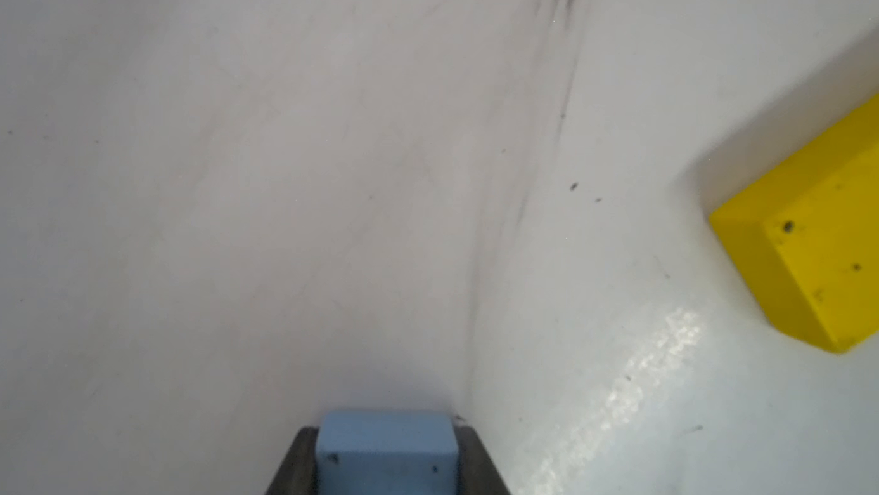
Depth of the light blue block at <386, 455> from the viewer?
A: 3 inches
B: 5 inches
A
